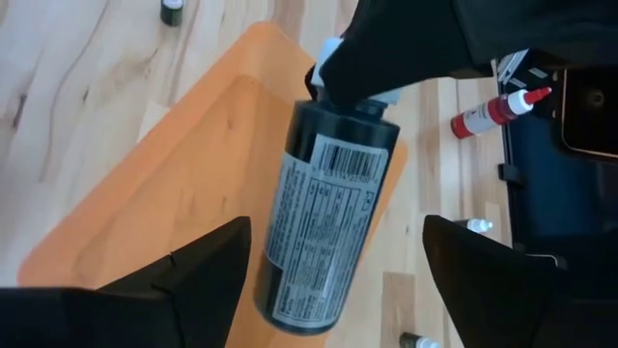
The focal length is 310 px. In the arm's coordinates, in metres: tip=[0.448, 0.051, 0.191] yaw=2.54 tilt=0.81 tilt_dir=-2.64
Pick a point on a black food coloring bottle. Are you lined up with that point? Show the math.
Black food coloring bottle: pixel (328, 222)
Spot straight below the gripper: (340, 231)
Gap right in the image ≈ -0.011 m
Gap up in the image ≈ 0.000 m
Image right, in the arm's axes = (cos(yaw), sin(yaw)) = (cos(2.54), sin(2.54)) = (-0.824, 0.566)
Image up, in the arm's axes = (-sin(yaw), cos(yaw)) = (-0.566, -0.824)
Move = gap right × image right + gap up × image up = -0.011 × (-0.824, 0.566) + 0.000 × (-0.566, -0.824) = (0.009, -0.006) m
Goal = tip + move = (0.448, 0.051) + (0.009, -0.006) = (0.457, 0.045) m
Length of the move = √(0.009² + (-0.006)²) = 0.011 m
Lined up (within 0.02 m)? 0.011 < 0.02, so yes
